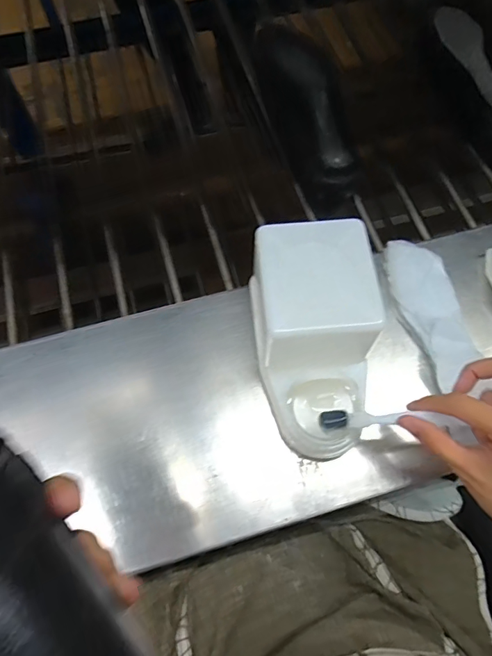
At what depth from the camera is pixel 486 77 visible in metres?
0.588

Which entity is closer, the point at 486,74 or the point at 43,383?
the point at 43,383

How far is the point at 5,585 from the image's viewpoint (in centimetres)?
14.6

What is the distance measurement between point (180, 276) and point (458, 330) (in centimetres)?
51.6

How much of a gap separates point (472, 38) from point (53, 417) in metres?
0.715

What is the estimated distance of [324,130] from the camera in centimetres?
55.0

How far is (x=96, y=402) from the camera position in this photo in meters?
0.458

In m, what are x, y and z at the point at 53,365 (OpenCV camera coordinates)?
(-0.191, 0.038, 0.434)

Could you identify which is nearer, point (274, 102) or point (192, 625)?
point (192, 625)

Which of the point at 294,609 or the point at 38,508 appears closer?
the point at 38,508

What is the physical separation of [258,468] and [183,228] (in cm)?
47.6

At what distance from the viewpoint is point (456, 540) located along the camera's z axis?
49.5cm

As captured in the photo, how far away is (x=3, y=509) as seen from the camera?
0.535ft

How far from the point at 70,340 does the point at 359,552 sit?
375 millimetres

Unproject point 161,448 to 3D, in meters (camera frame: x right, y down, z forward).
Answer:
(-0.093, 0.132, 0.480)

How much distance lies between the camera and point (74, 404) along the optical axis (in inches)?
17.55

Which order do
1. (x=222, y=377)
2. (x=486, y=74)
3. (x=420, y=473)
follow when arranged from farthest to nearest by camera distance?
(x=486, y=74) > (x=222, y=377) > (x=420, y=473)

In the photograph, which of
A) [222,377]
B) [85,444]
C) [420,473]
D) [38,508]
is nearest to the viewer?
[38,508]

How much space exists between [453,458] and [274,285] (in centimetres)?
19.1

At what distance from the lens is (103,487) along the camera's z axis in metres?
0.451

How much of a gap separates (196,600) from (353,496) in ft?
0.638

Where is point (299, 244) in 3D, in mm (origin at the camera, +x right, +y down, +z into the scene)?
(46, -73, 382)

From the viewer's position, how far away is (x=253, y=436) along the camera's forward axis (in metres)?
0.491
